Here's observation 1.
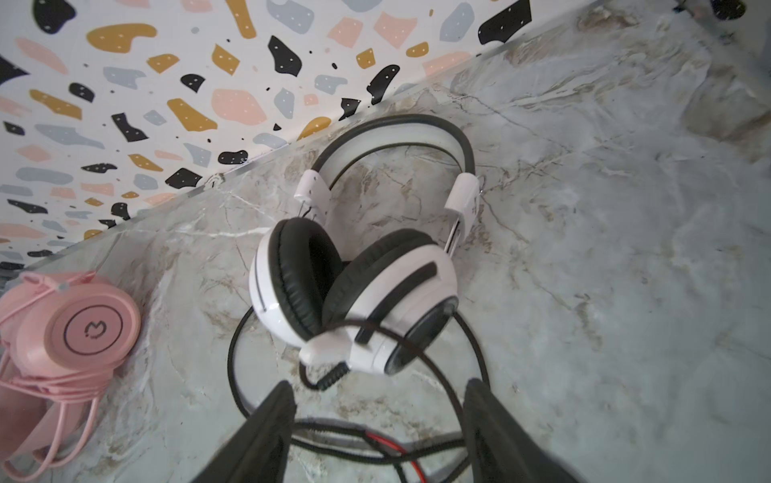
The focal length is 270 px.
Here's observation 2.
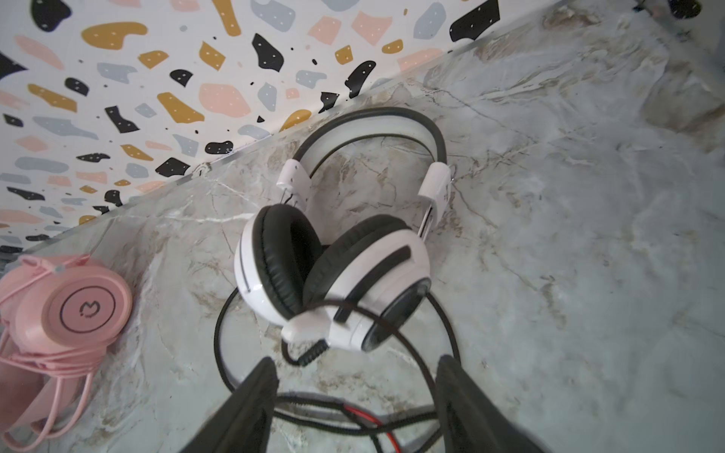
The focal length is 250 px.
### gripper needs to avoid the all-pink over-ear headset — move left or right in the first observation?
right

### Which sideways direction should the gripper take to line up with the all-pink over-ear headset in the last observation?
left

